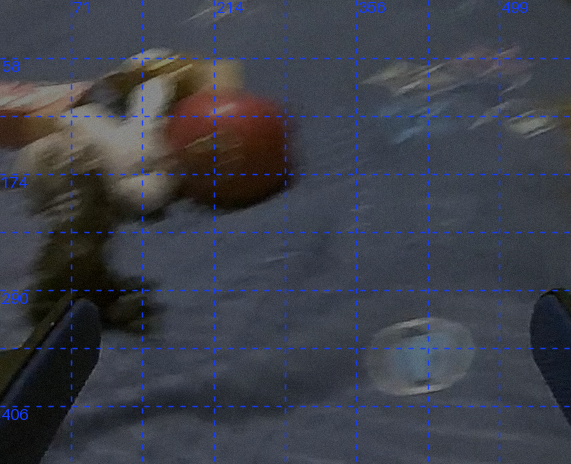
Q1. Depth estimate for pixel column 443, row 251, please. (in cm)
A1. Its depth is about 28.2 centimeters.

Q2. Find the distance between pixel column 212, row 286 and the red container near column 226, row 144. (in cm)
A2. I'd say 8.9 centimeters.

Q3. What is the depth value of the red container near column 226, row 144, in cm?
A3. Estimated at 31.9 centimeters.

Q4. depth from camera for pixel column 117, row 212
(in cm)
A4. Roughly 33.4 centimeters.

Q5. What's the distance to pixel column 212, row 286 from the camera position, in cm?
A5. The camera is 28.2 centimeters from pixel column 212, row 286.

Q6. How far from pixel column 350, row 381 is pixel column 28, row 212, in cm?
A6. It's about 24.4 centimeters.

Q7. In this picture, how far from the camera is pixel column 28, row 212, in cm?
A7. It's 34.1 centimeters away.

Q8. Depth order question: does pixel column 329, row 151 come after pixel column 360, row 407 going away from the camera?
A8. Yep.

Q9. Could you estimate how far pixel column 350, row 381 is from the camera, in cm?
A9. Close to 22.4 centimeters.

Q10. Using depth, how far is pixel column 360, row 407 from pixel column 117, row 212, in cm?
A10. The distance is about 20.1 centimeters.

